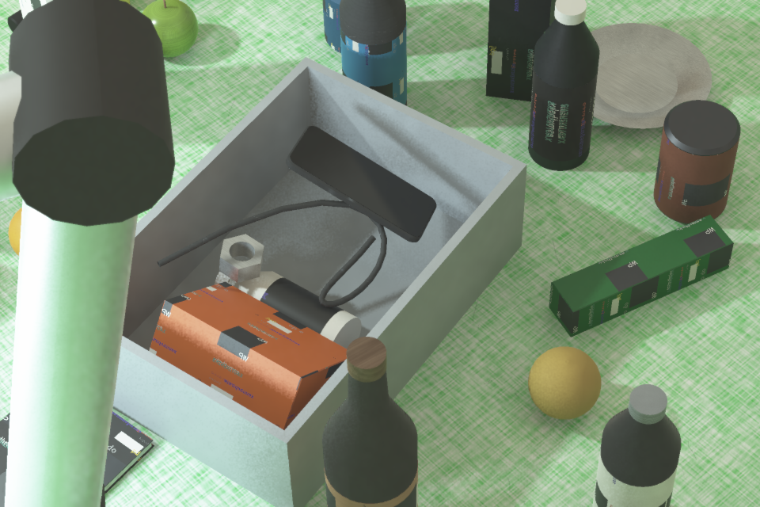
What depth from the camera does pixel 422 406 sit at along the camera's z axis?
168.3cm

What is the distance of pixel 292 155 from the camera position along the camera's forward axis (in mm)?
1709

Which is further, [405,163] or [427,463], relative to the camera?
[405,163]

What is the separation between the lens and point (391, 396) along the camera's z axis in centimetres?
168.0

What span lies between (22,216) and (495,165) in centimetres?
69.1

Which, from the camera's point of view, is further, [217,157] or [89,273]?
[217,157]

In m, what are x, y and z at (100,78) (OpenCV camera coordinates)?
(-0.157, -0.098, 1.014)

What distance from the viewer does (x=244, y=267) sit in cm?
169.1

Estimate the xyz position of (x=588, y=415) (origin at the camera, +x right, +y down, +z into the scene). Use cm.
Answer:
(19.3, 15.0, 167.3)

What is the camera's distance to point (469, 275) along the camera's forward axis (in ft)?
5.618

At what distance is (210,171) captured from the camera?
1.729 meters

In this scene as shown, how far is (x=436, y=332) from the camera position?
1.707 m

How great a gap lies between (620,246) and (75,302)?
0.791 m

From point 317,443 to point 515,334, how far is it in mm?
259

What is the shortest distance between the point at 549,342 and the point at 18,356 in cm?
65.8

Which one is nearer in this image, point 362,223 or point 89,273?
point 89,273

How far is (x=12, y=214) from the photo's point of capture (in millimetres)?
1843
